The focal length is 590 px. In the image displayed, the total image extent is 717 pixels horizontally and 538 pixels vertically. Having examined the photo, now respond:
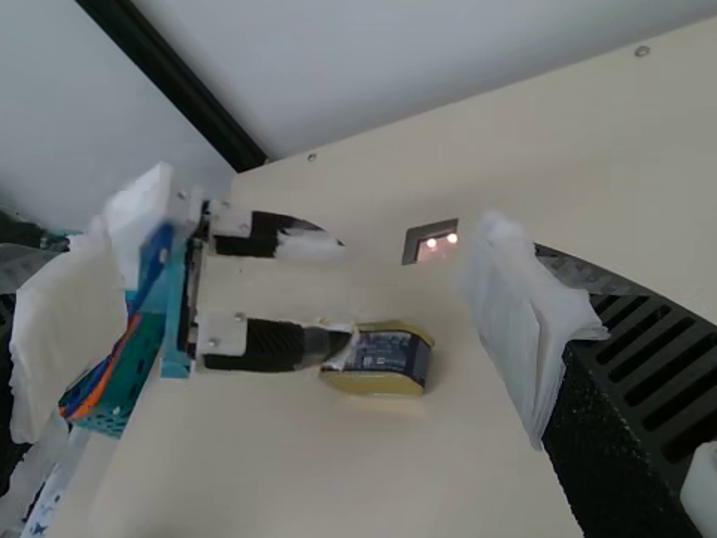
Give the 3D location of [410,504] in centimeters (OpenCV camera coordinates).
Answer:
(4.2, 19.1, 47.9)

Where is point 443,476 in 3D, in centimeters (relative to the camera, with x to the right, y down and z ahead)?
(6.8, 16.8, 47.9)

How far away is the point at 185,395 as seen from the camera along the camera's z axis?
0.704 m

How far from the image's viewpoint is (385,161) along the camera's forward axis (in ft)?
2.488

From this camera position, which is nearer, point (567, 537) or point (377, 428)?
point (567, 537)

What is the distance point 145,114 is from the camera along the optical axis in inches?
37.53

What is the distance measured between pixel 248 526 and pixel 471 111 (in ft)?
1.742

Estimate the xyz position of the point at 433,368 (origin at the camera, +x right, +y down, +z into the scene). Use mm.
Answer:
(68, 91, 543)

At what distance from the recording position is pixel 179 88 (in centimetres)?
84.0

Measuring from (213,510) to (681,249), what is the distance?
1.609 ft

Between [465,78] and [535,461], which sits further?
[465,78]

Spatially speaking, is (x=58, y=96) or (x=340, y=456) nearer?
(x=340, y=456)

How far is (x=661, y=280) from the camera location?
0.479 metres

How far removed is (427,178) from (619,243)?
0.815 feet

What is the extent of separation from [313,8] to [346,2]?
4.6 cm

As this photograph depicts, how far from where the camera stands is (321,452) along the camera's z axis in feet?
1.819

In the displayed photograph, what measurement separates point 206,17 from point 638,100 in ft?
1.809

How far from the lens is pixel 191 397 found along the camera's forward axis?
0.697 metres

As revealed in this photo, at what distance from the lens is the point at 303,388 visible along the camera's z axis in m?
0.613

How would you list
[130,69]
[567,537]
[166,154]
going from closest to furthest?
[567,537]
[130,69]
[166,154]

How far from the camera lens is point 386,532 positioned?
0.475 metres

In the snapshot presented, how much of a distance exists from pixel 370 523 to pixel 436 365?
0.486ft

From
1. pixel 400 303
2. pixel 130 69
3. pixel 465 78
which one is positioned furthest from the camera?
pixel 130 69
